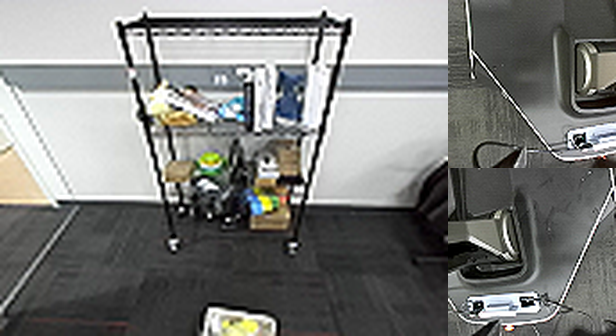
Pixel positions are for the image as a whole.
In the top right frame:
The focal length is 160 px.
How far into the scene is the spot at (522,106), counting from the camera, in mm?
385 mm

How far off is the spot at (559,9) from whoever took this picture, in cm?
40.0 cm

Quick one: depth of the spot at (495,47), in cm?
37.2 cm

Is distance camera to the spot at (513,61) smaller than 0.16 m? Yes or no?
no

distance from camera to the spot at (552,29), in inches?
15.6 in

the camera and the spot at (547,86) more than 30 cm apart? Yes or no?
yes

